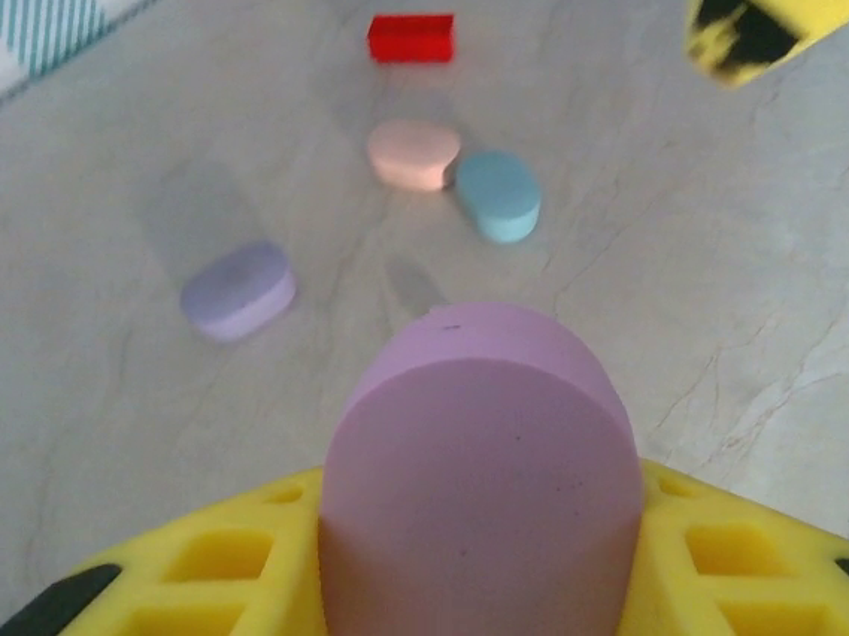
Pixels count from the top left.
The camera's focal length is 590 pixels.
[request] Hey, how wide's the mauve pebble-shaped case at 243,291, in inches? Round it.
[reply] 2 in wide.
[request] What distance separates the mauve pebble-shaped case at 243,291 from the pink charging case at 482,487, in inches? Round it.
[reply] roughly 10 in
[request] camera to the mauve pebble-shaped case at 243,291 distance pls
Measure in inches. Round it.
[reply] It's roughly 12 in from the lens.
